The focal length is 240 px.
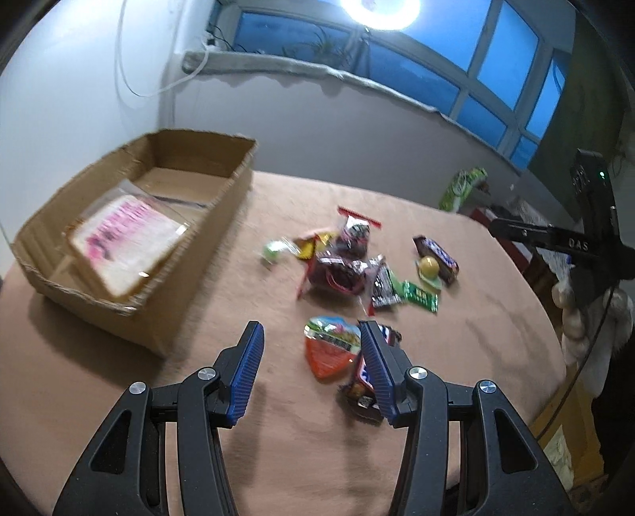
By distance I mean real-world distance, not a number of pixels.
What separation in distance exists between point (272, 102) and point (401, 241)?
0.57 m

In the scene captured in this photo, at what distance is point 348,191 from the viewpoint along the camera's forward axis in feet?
1.23

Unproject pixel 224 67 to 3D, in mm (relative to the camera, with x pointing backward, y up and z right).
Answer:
(-486, 548, -244)

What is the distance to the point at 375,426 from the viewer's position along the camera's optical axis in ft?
0.46

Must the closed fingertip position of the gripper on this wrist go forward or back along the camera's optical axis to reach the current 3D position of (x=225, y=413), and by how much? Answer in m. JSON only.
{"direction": "back", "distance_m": 0.068}

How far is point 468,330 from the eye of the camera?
0.23 m

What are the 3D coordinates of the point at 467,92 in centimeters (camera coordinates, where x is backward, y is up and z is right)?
(-116.0, 123.5, 111.5)

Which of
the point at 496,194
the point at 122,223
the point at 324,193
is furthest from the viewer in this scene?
the point at 496,194

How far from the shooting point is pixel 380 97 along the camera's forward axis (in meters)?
0.61

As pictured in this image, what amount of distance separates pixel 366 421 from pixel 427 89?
5.952 ft

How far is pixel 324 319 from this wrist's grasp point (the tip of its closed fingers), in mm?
46

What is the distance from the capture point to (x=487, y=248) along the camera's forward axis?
404 mm

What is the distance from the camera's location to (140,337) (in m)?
0.11

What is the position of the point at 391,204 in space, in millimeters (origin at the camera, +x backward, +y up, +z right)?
(-387, 100, 132)

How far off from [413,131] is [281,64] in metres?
0.49

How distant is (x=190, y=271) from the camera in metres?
0.15

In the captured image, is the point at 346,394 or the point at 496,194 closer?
the point at 346,394

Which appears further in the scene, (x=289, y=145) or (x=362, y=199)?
(x=289, y=145)

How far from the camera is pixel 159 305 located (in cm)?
11.2

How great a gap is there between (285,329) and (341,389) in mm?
61

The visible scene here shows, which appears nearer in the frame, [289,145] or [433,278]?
[433,278]

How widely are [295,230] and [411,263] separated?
0.15 metres

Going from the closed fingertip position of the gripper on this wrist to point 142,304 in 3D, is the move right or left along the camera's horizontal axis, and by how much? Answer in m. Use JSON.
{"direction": "left", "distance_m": 0.080}

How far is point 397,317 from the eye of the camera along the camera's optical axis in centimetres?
22.1

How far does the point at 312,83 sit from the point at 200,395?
2.491ft

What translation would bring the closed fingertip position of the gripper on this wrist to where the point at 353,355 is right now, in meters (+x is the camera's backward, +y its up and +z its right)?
(-0.029, -0.028, 0.028)

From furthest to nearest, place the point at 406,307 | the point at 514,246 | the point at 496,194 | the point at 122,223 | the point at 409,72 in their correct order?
the point at 409,72, the point at 496,194, the point at 514,246, the point at 406,307, the point at 122,223
